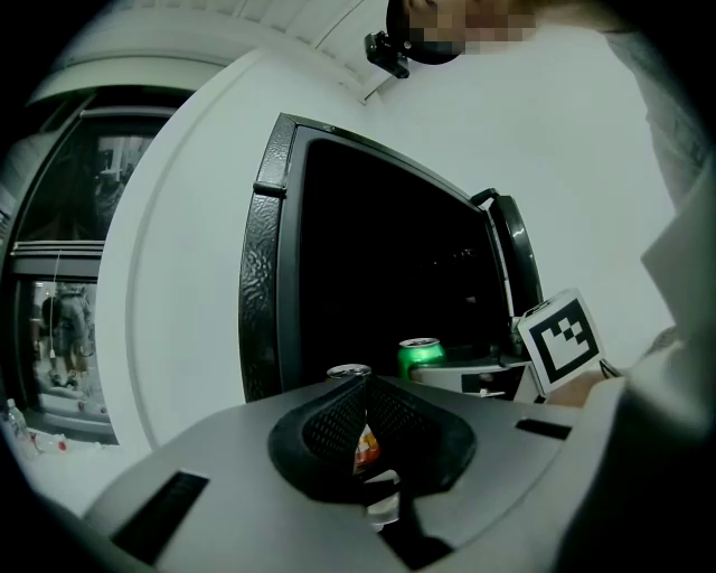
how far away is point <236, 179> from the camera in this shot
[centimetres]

I'd estimate 38.1 centimetres.

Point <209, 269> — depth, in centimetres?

Maybe 32.3 centimetres.

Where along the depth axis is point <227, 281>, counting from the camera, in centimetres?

It's 34.6 centimetres away.

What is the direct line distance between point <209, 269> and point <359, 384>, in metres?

0.437 metres or so.

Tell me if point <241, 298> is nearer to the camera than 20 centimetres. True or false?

true

